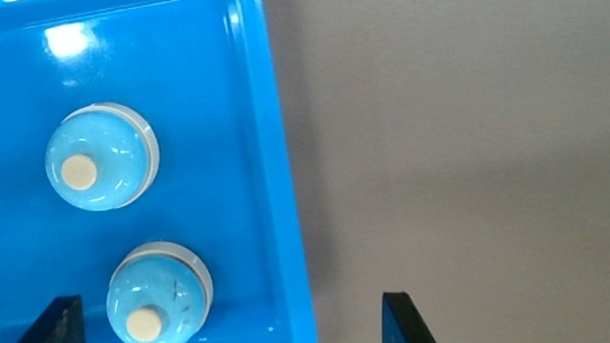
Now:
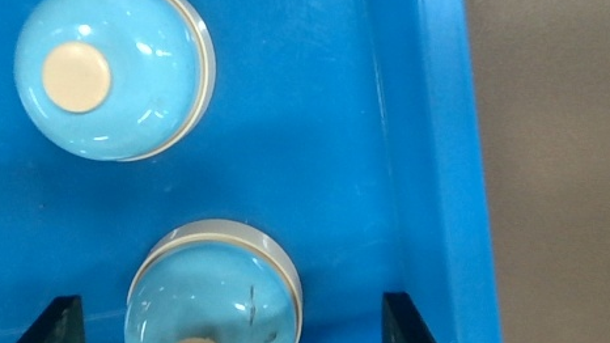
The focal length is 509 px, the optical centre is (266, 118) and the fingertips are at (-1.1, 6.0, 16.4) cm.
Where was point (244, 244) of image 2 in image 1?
[172, 256]
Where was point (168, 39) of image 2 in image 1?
[127, 143]
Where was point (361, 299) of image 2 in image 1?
[246, 285]
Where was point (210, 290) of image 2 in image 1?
[152, 283]
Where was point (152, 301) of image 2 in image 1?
[121, 289]
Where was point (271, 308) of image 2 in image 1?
[186, 292]
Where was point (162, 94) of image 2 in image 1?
[126, 173]
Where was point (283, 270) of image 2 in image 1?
[195, 269]
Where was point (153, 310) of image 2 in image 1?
[122, 294]
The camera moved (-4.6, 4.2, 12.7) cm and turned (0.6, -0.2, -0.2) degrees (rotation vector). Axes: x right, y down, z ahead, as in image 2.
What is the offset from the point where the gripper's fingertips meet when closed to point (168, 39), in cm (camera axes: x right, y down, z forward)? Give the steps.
Same point in image 1: (127, 143)
Lens distortion: small
With the camera's turn undone = (127, 143) rotated by (-0.6, 0.2, 0.2) degrees = (129, 148)
Shift in y = 148 − 39 = 109 px
Pixels from centre = 148 − 118 = 30 px
Depth = (focal length × move down − pixels from centre × move ahead) ÷ shift = (509 × 4.2 − 30 × 12.7) ÷ 109 = (2137.8 − 381) ÷ 109 = 1756.8 ÷ 109 = 16.1 cm
Right of the camera = (x − centre x) × depth ÷ focal length = (168 − 266) × 16.1 ÷ 509 = -3.1 cm
Down from the camera = (y − centre y) × depth ÷ focal length = (39 − 118) × 16.1 ÷ 509 = -2.5 cm
Offset = (right, down, depth) − fingertips = (-3.1, -2.5, 16.1) − (-1.1, 6.0, 16.4) = (-2.0, -8.5, -0.3) cm
Between the fingers? no
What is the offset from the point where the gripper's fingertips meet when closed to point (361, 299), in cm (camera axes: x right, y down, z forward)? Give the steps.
Same point in image 1: (246, 285)
Lens distortion: small
With the camera's turn undone = (246, 285) rotated by (-0.6, 0.2, 0.2) degrees = (247, 291)
Shift in x = 247 − 361 = -114 px
Pixels from centre = 247 − 266 = -19 px
Depth = (focal length × move right − pixels from centre × move ahead) ÷ shift = (509 × (-4.6) − (-19) × 12.7) ÷ (-114) = (-2341.4 − (-241.3)) ÷ (-114) = -2100.1 ÷ (-114) = 18.4 cm
Right of the camera = (x − centre x) × depth ÷ focal length = (361 − 266) × 18.4 ÷ 509 = 3.4 cm
Down from the camera = (y − centre y) × depth ÷ focal length = (299 − 118) × 18.4 ÷ 509 = 6.5 cm
Offset = (right, down, depth) − fingertips = (3.4, 6.5, 18.4) − (-1.1, 6.0, 16.4) = (4.5, 0.5, 2.0) cm
Between the fingers? no
